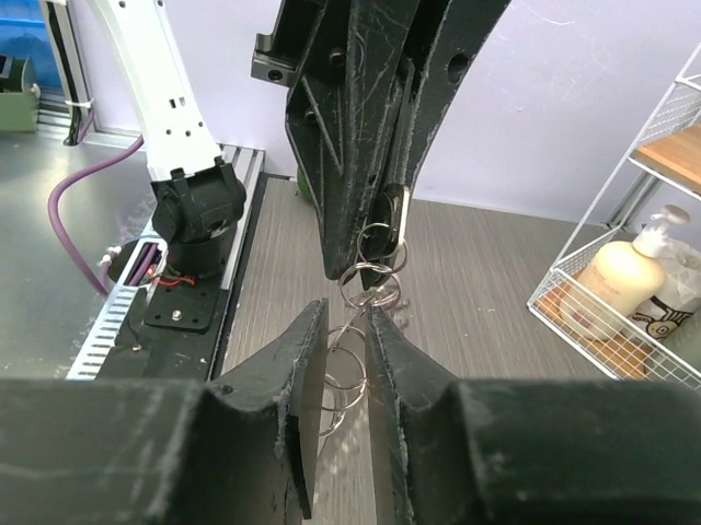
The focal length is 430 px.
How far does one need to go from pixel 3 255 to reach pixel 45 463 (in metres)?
0.602

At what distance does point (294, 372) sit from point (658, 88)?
33.44 inches

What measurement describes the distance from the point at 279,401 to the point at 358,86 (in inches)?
4.20

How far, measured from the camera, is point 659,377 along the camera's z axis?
0.503 meters

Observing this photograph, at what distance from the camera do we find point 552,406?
0.033 m

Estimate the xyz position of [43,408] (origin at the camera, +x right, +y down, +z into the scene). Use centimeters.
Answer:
(-2.4, 1.1, 3.3)

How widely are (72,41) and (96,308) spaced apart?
0.421 meters

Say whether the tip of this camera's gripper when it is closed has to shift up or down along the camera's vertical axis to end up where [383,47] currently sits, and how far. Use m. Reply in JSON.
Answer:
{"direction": "up", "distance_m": 0.085}

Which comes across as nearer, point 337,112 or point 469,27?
point 469,27

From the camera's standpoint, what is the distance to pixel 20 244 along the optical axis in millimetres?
509

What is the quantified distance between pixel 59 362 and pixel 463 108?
66.2 centimetres

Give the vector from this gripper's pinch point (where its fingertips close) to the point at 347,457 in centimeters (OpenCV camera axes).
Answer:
(-0.1, 16.5, 25.0)

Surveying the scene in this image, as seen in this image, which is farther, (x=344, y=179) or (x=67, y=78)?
(x=67, y=78)

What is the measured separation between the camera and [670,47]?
25.55 inches

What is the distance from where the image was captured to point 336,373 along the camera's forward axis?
1.511 ft

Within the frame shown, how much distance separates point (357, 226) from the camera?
0.498ft

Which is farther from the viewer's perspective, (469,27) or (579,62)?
(579,62)

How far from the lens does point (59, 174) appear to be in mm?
617

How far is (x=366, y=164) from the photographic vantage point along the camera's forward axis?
14.5cm

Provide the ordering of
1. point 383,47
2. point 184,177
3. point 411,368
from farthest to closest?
point 184,177 > point 383,47 > point 411,368

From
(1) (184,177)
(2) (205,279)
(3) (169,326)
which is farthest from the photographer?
(2) (205,279)

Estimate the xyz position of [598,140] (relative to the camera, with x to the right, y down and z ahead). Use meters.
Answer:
(0.437, -0.216, 0.755)

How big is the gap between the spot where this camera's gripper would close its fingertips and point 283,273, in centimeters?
41.9

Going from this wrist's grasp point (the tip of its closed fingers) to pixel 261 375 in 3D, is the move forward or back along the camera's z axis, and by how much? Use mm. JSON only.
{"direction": "back", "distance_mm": 67}

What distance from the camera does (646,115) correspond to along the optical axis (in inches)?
28.42

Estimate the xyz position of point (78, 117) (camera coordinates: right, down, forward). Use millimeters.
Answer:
(-438, -231, 679)

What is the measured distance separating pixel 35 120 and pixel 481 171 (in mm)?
757
